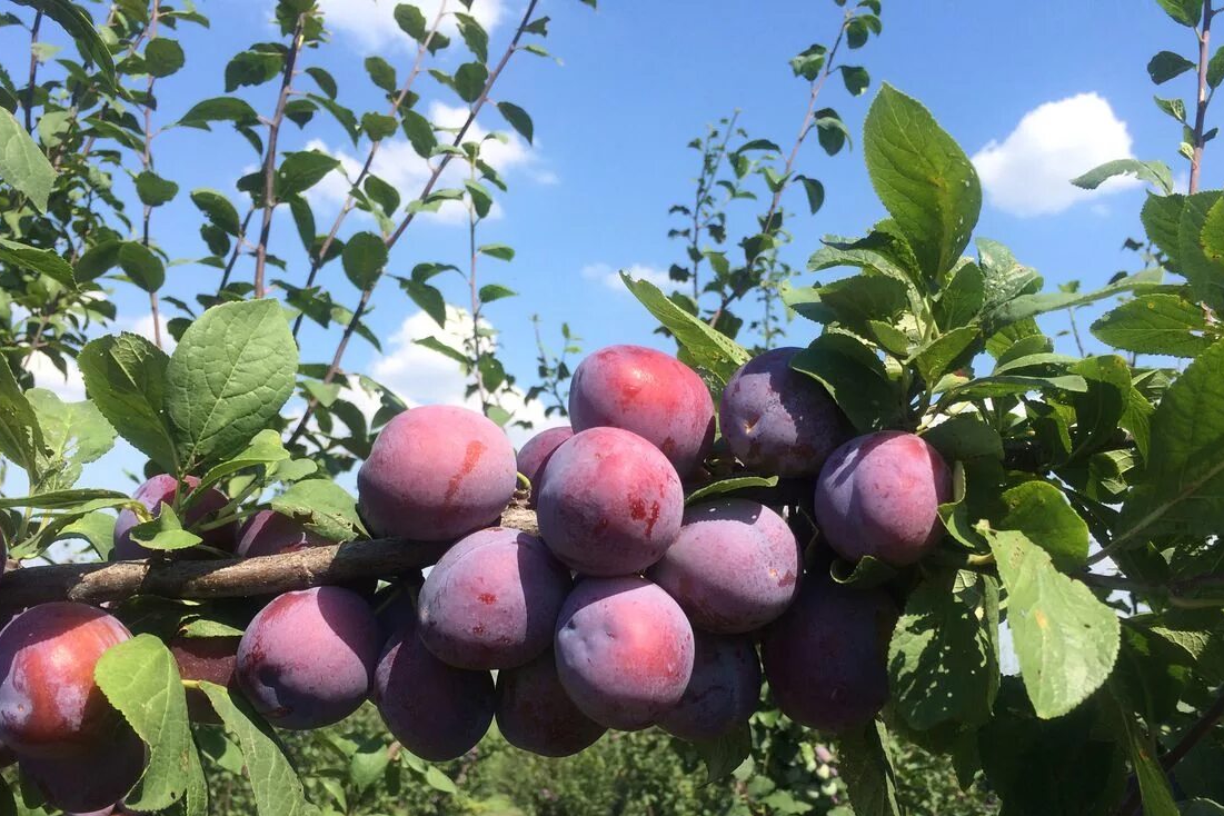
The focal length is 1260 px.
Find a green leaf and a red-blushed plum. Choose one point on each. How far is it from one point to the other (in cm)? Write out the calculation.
Green leaf: pixel (275, 793), depth ≈ 35.4 cm
Red-blushed plum: pixel (52, 680), depth ≈ 36.0 cm
Gap in the image plane ≈ 7.2 cm
Depth gap = 36.0 - 35.4 = 0.6 cm
Total distance = √(gap in the image plane² + depth gap²) = √(7.2² + 0.6²) = 7.2 cm
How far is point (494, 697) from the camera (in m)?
0.39
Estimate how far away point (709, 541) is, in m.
0.34
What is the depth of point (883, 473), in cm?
32.5
